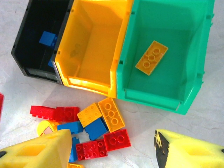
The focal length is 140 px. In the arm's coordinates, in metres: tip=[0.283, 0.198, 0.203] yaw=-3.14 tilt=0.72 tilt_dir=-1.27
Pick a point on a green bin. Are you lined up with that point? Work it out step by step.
Green bin: pixel (154, 99)
Spot straight below the gripper: (136, 122)
Gap right in the picture ≈ 0.035 m
Gap up in the picture ≈ 0.040 m
Picture right, in the arm's axes = (cos(yaw), sin(yaw)) = (cos(-3.14), sin(-3.14)) = (-1.000, -0.002)
Picture up, in the arm's axes = (-sin(yaw), cos(yaw)) = (0.002, -1.000)
Move = gap right × picture right + gap up × picture up = 0.035 × (-1.000, -0.002) + 0.040 × (0.002, -1.000) = (-0.035, -0.040) m
Target = tip + move = (0.283, 0.198) + (-0.035, -0.040) = (0.248, 0.158) m
Length of the move = √((-0.035)² + (-0.040)²) = 0.053 m
Lined up (within 0.02 m)? 0.053 ≥ 0.02, so no
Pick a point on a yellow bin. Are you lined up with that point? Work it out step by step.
Yellow bin: pixel (87, 86)
Spot straight below the gripper: (136, 122)
Gap right in the picture ≈ -0.089 m
Gap up in the picture ≈ 0.073 m
Picture right, in the arm's axes = (cos(yaw), sin(yaw)) = (cos(-3.14), sin(-3.14)) = (-1.000, -0.002)
Picture up, in the arm's axes = (-sin(yaw), cos(yaw)) = (0.002, -1.000)
Move = gap right × picture right + gap up × picture up = -0.089 × (-1.000, -0.002) + 0.073 × (0.002, -1.000) = (0.089, -0.073) m
Target = tip + move = (0.283, 0.198) + (0.089, -0.073) = (0.372, 0.125) m
Length of the move = √(0.089² + (-0.073)²) = 0.115 m
Lined up (within 0.02 m)? 0.115 ≥ 0.02, so no
